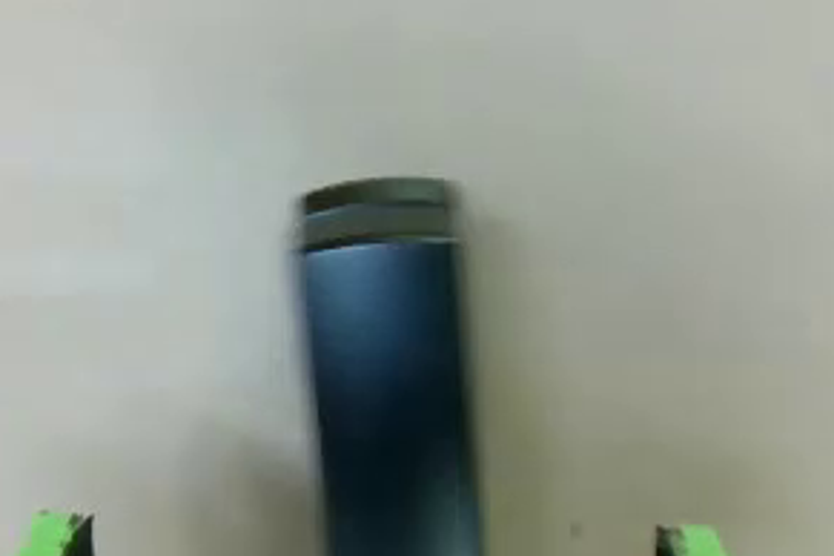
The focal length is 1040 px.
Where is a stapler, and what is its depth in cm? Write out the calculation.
Pixel: (399, 480)
Edge pixels: (321, 487), (478, 472)
Size in pixels = √((478 − 321)² + (487 − 472)²) = 158 px
Actual size ≈ 2.7 cm
Depth = focal length × actual size ÷ size in pixels = 1040 × 2.7 ÷ 158 = 17.8 cm
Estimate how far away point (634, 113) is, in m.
0.215
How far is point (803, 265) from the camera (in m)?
0.212
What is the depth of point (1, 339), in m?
0.226
